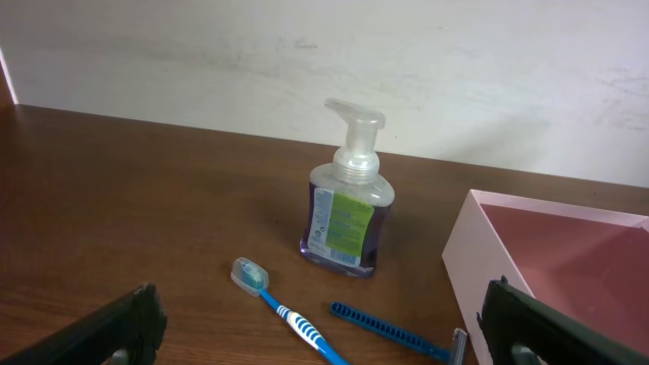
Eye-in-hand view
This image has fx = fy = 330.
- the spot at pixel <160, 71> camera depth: 57.2 centimetres
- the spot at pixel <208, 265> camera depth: 32.9 centimetres
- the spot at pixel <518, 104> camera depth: 58.5 centimetres
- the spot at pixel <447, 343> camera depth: 28.6 centimetres
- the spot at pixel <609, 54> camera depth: 53.9 centimetres
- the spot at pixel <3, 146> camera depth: 47.3 centimetres
